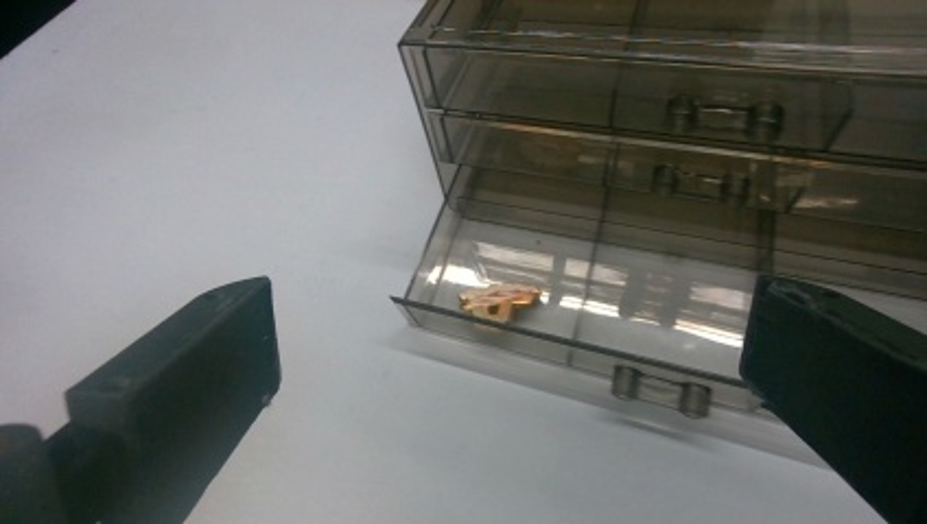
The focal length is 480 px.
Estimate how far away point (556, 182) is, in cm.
25.6
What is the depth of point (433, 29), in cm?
17.9
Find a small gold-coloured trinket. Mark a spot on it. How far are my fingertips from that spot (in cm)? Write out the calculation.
Where the fingertips would meet: pixel (500, 289), depth ≈ 11.2 cm
Small gold-coloured trinket: pixel (490, 302), depth ≈ 21.8 cm
Ahead = object depth − fingertip depth = 21.8 − 11.2 = 10.6 cm
Right of the fingertips ≈ 0.4 cm
Down from the fingertips ≈ 1.2 cm
Straight-line distance = √(ahead² + right² + down²) = √(10.6² + 0.4² + 1.2²) = 10.7 cm
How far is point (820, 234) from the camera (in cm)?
21.5
